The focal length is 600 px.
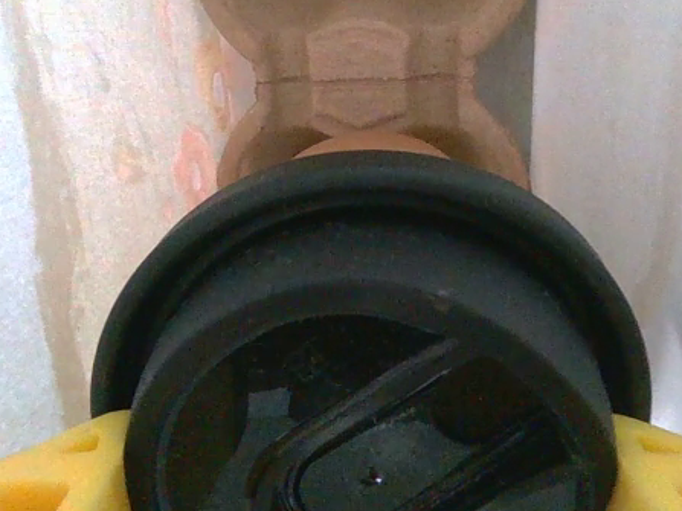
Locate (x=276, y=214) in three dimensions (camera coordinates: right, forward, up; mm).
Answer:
(-8, 79, 5)

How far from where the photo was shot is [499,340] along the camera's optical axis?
0.225 ft

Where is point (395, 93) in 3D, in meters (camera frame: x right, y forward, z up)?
(0.017, 0.182, 0.050)

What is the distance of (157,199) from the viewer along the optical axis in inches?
6.49

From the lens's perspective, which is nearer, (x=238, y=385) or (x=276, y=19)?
(x=238, y=385)

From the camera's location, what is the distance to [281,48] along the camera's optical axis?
18.0cm

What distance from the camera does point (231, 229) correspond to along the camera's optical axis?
80 mm

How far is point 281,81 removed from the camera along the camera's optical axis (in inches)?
7.23

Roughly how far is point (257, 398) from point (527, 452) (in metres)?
0.035

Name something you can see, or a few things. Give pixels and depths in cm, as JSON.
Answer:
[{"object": "takeout coffee", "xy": [368, 423], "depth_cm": 7.8}]

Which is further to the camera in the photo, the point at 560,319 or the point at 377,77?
the point at 377,77

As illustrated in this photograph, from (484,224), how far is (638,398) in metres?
0.038

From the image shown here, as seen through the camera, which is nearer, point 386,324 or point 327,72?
point 386,324

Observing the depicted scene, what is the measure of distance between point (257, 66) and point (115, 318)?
0.118 metres

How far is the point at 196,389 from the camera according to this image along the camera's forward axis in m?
0.075

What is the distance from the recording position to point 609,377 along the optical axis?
90mm

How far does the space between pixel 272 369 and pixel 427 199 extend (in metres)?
0.030

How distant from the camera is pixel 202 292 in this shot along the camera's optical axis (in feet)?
0.256
